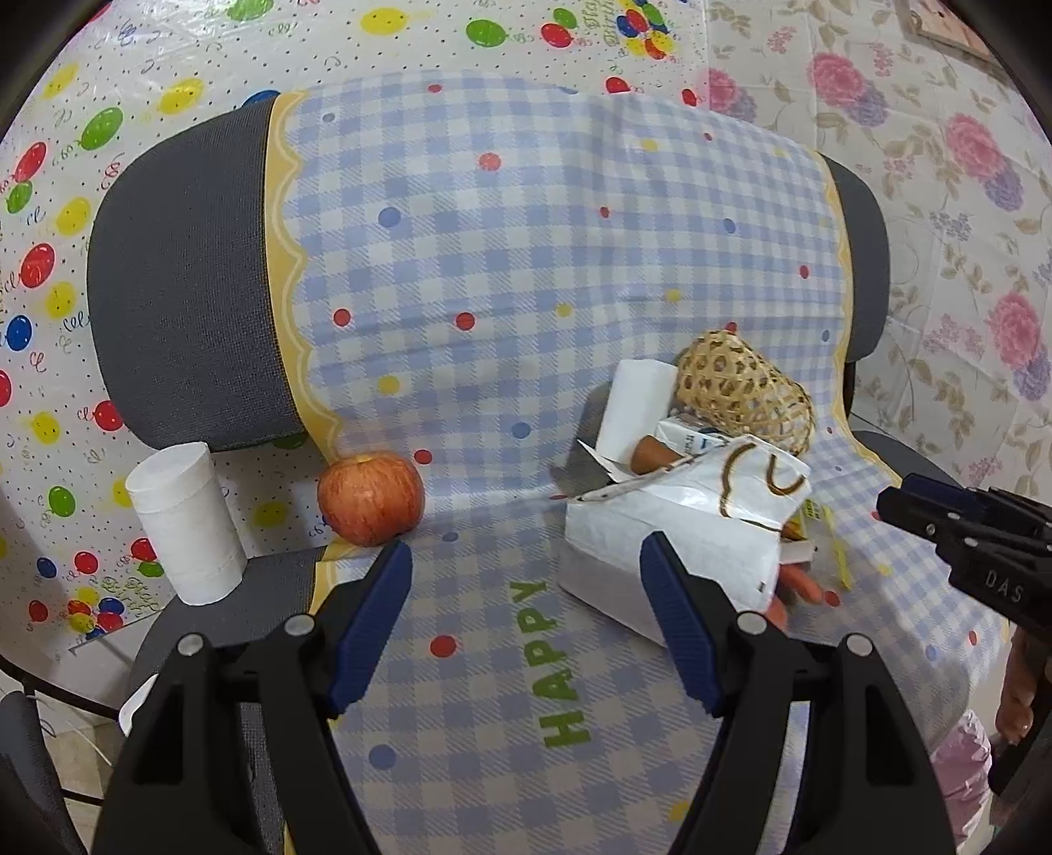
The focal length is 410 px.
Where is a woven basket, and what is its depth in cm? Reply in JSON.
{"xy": [728, 384], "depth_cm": 27.3}
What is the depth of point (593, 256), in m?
0.274
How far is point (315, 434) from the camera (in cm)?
28.1
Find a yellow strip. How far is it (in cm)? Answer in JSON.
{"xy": [286, 259], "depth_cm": 21.4}
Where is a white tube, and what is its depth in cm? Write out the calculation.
Position in the image: (644, 384)
Edges: (623, 463), (650, 360)
Apparent size = sqrt((650 - 623)^2 + (463 - 360)^2) = 106 px
Actual size: about 7.2 cm
Depth = focal length * actual size / apparent size = 410 * 7.2 / 106 = 27.8 cm
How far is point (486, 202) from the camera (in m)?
0.235
